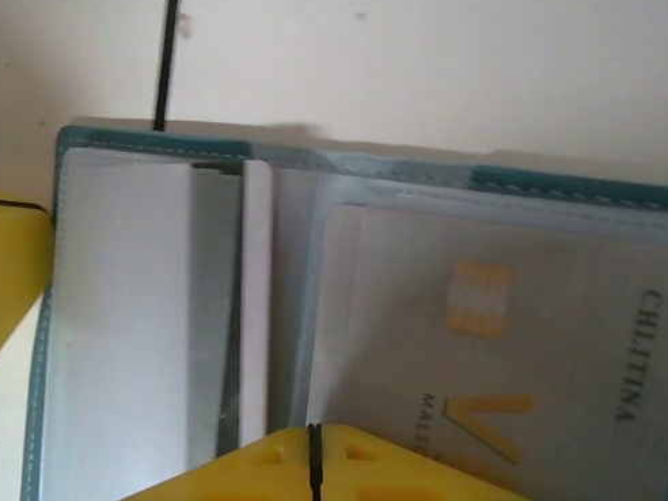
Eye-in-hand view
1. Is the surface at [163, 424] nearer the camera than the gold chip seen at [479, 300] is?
No
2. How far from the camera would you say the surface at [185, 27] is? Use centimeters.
11.3 cm
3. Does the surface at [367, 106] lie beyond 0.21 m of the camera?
No
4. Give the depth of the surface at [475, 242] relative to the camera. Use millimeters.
83 mm
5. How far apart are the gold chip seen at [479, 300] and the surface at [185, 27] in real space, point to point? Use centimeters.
8.2 cm
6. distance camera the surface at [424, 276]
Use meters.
0.086 m
